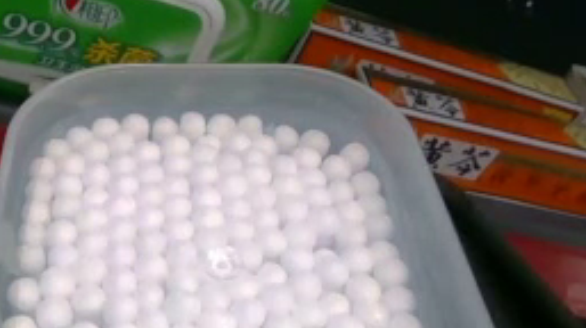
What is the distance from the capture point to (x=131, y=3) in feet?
1.01

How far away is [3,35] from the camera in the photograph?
30.7cm

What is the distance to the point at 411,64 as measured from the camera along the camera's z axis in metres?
0.45

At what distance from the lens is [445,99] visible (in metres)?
0.44

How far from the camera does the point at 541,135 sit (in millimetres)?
457

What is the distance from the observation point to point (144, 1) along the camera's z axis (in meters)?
0.31

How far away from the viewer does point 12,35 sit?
0.31 metres
